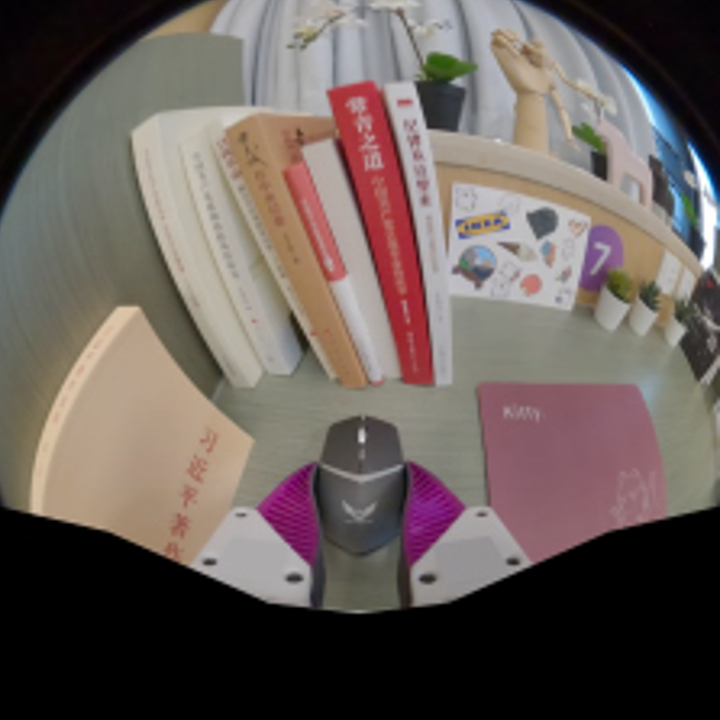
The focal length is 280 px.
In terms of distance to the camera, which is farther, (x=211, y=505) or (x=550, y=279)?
(x=550, y=279)

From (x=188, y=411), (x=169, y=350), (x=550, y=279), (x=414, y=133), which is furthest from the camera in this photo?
(x=550, y=279)

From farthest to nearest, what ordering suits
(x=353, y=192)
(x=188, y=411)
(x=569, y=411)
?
(x=569, y=411) → (x=188, y=411) → (x=353, y=192)

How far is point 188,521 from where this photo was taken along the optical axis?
0.145 meters

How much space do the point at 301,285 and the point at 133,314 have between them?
0.115 metres

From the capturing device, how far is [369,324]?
21.6 cm

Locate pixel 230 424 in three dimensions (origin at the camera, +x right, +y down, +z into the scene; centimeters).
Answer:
(-10.5, 5.3, 20.9)

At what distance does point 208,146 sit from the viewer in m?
0.123

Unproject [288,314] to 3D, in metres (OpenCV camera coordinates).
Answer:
(-0.066, -0.042, 0.255)

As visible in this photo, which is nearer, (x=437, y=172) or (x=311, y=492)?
(x=311, y=492)

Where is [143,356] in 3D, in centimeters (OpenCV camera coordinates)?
(-13.2, -0.2, 13.4)

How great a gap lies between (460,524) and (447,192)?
1.085 ft

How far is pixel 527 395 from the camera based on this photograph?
242 mm

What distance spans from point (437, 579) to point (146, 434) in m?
0.169

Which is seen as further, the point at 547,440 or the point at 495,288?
the point at 495,288

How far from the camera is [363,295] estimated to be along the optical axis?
0.198 meters

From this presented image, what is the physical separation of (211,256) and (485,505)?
0.929 feet

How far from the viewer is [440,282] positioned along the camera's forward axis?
0.183 meters

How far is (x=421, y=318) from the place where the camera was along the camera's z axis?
0.203 metres

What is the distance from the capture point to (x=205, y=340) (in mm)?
242

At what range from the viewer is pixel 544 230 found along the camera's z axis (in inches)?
10.99

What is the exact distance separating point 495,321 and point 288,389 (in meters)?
0.255

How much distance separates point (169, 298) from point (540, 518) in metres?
0.345
